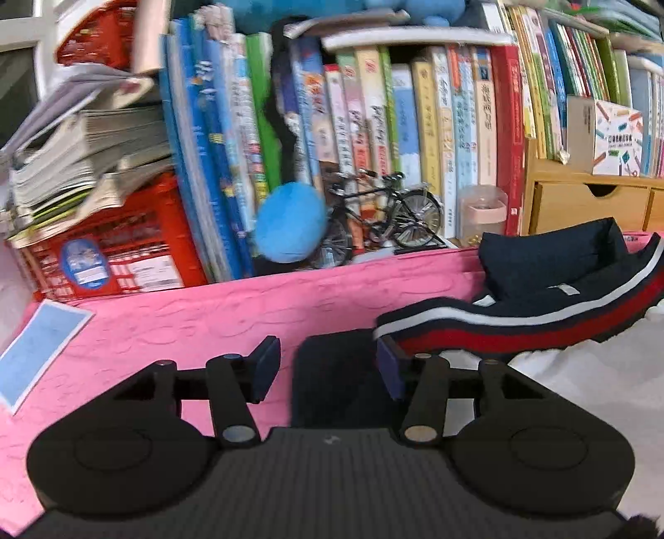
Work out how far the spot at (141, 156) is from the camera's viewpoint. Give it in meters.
About 0.239 m.
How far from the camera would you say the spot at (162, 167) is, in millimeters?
Close to 255 mm.
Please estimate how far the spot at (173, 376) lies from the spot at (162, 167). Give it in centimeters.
It's about 24.6 cm.
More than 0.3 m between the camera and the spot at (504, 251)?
no
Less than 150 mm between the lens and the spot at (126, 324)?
no
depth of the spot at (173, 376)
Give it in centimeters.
I'd say 7.9 cm.
